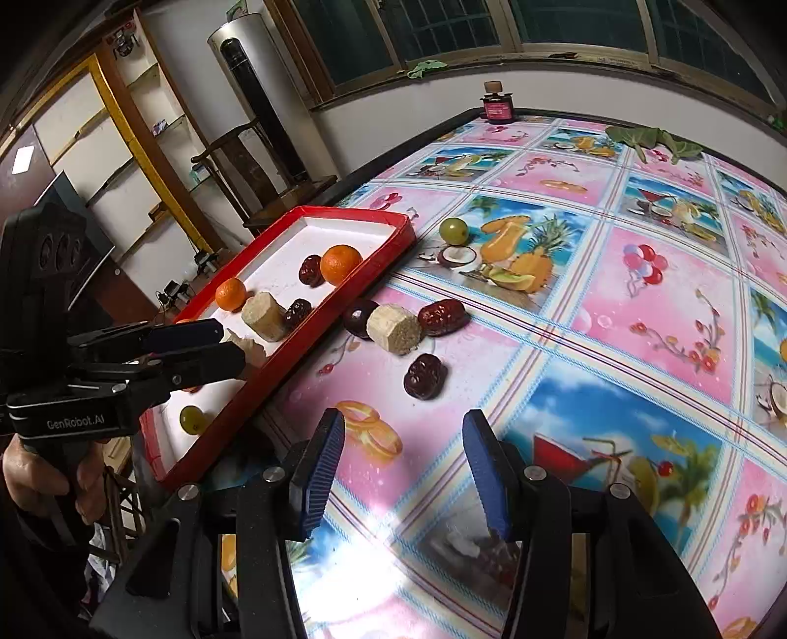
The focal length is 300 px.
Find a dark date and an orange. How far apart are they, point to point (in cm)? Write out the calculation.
Dark date: pixel (424, 378), depth ≈ 16.4 cm
Orange: pixel (340, 258), depth ≈ 23.1 cm
Gap in the image plane ≈ 10.5 cm
Depth gap = 23.1 - 16.4 = 6.7 cm
Distance = √(gap in the image plane² + depth gap²) = √(10.5² + 6.7²) = 12.5 cm
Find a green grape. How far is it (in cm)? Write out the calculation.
Pixel: (455, 231)
Opposite edges: (438, 231), (469, 231)
Size in the image = 469 - 438 = 31 px
Real size ≈ 2.5 cm
Distance = focal length × real size / size in the image = 300 × 2.5 / 31 = 24.2 cm
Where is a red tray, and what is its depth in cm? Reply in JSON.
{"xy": [190, 467], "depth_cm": 15.9}
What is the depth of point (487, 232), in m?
0.248
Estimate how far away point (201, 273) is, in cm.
155.7
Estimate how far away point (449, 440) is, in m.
0.150
